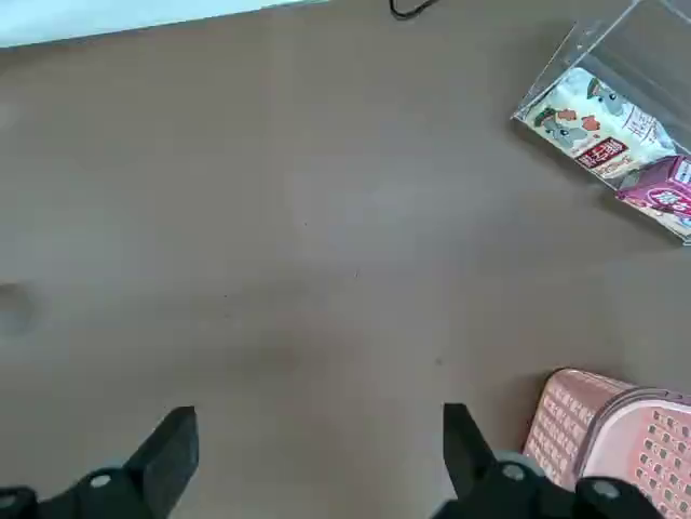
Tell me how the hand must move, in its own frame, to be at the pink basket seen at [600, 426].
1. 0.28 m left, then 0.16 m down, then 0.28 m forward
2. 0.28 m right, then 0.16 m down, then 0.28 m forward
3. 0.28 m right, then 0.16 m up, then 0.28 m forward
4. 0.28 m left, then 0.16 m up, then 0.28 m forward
2
